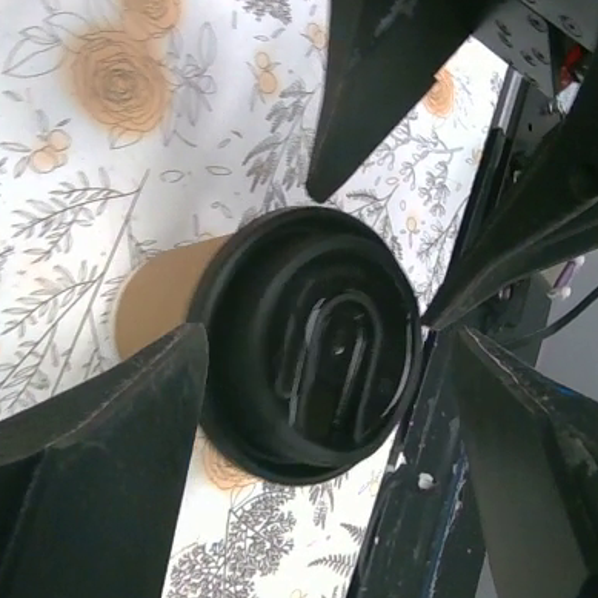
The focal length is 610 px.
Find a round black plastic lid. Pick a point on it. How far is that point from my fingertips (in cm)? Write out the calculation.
Where the fingertips would meet: at (328, 340), depth ≈ 14.9 cm
Round black plastic lid: at (306, 306), depth ≈ 17.3 cm
Forward = object depth − fingertip depth = 17.3 − 14.9 = 2.4 cm
Right of the fingertips ≈ -0.6 cm
Down from the fingertips ≈ -0.7 cm
Distance = √(forward² + right² + down²) = √(2.4² + (-0.6)² + (-0.7)²) = 2.6 cm
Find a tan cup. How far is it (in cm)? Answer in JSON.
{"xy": [156, 292], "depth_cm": 21.1}
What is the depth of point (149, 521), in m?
0.107
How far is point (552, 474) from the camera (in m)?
0.082
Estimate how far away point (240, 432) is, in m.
0.172
